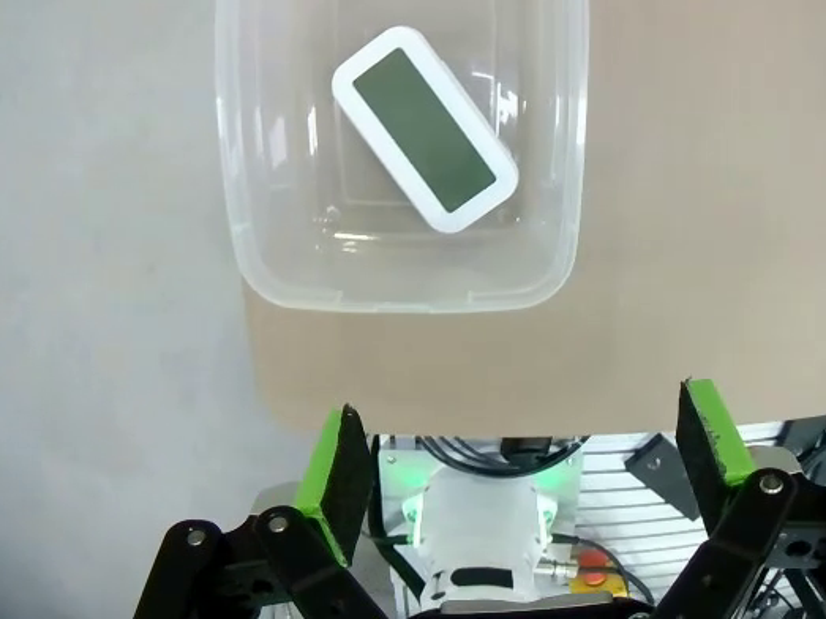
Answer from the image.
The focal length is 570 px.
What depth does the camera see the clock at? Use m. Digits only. 0.364
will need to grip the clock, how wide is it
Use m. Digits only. 0.072
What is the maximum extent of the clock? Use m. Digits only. 0.137
